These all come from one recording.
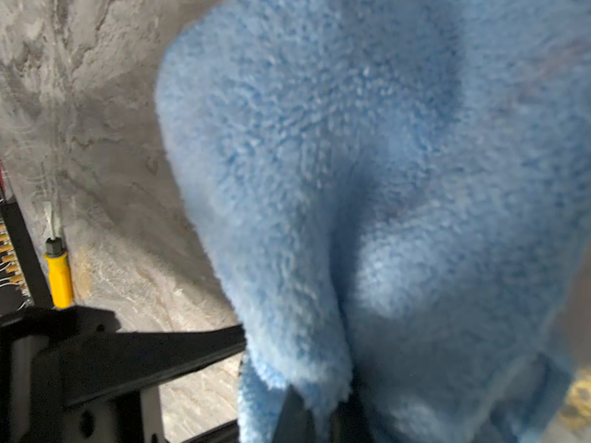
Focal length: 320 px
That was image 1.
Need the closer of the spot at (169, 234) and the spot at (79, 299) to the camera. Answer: The spot at (169, 234)
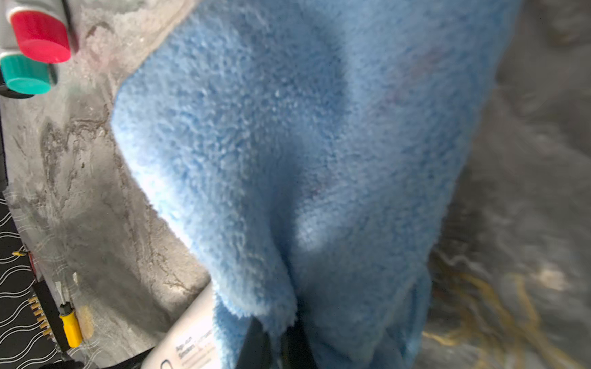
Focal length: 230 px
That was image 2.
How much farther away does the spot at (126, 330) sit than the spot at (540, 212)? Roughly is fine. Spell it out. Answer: Seven inches
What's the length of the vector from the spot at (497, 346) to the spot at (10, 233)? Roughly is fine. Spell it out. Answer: Thirty-five inches
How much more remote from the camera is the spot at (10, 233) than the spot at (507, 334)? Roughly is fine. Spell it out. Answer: Seventeen inches
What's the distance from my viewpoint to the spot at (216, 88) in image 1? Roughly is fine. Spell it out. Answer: Three inches
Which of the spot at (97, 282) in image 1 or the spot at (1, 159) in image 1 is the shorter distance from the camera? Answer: The spot at (97, 282) in image 1
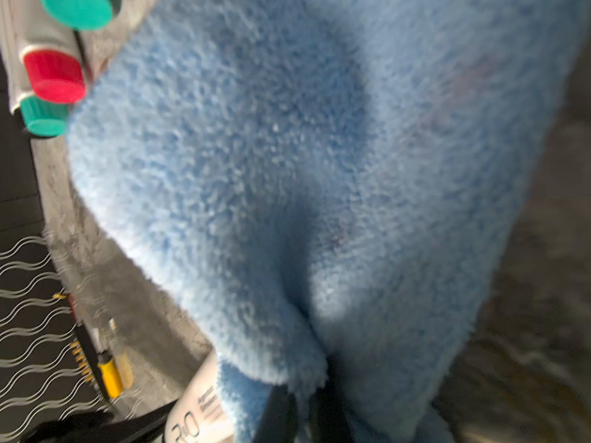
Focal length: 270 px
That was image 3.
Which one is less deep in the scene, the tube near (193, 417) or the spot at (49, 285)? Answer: The tube near (193, 417)
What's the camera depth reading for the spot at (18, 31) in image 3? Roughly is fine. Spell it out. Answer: Seven inches
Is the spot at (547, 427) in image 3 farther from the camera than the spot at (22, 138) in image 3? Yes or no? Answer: No
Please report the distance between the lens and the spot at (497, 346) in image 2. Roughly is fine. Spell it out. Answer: Three inches
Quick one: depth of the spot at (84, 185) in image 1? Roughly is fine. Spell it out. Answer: Twelve inches
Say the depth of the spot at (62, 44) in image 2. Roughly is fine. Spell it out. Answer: Six inches
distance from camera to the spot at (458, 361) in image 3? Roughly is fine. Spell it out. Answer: Three inches
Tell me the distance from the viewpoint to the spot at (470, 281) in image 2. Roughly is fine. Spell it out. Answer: Three inches
